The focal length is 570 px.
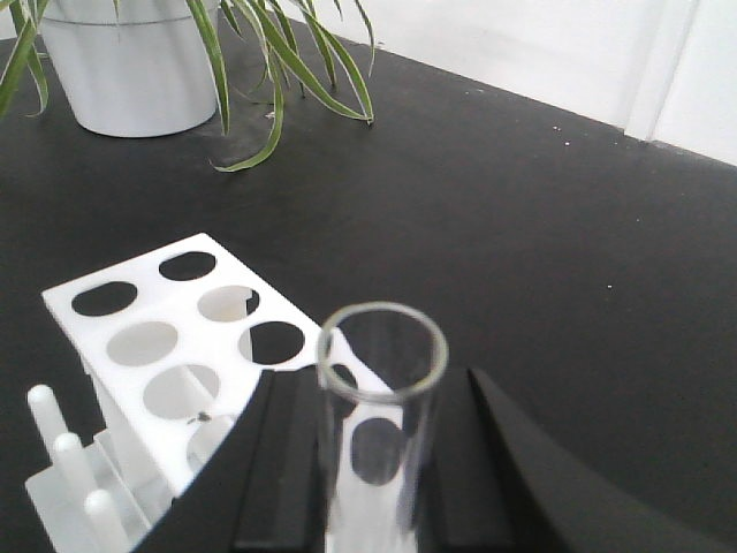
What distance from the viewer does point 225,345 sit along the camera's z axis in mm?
220

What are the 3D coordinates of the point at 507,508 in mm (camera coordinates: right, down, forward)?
(19, 34, 78)

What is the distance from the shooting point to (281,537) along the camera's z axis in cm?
6.9

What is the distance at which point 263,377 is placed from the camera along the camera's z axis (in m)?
0.105

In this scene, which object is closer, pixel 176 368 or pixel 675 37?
pixel 176 368

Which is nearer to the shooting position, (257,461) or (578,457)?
(257,461)

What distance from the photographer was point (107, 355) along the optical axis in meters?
0.213

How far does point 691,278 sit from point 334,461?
0.430 metres

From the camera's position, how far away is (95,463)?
0.895 ft

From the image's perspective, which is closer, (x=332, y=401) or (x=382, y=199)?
(x=332, y=401)

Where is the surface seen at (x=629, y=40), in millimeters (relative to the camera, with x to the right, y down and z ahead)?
(274, -229, 603)

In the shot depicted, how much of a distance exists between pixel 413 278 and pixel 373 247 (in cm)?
4.9

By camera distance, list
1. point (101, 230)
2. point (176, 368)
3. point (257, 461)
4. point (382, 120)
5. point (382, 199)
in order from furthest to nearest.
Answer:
point (382, 120) → point (382, 199) → point (101, 230) → point (176, 368) → point (257, 461)

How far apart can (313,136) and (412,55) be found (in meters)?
0.296

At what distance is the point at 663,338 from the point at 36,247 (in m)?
0.450

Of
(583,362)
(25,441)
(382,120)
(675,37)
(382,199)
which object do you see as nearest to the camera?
(25,441)

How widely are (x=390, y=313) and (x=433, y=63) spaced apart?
0.770 m

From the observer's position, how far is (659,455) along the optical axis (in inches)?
11.92

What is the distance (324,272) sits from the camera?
0.420 metres

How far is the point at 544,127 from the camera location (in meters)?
0.676

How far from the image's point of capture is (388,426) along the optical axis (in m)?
0.084

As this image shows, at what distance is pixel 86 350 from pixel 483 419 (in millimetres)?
170

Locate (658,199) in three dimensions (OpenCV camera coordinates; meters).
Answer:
(0.272, -0.055, 0.539)
